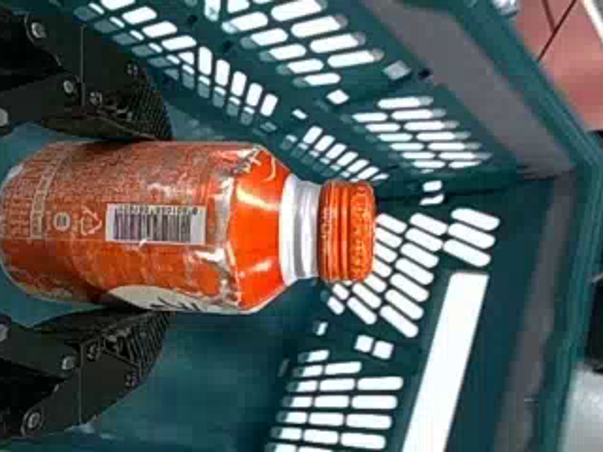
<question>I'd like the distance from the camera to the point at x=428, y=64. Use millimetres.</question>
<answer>Around 205 millimetres</answer>
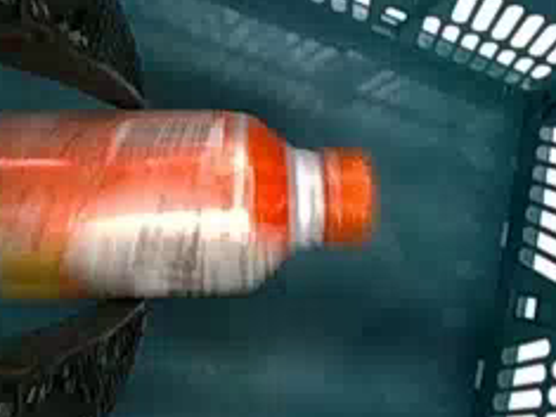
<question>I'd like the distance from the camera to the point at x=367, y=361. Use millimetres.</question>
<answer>Around 308 millimetres</answer>
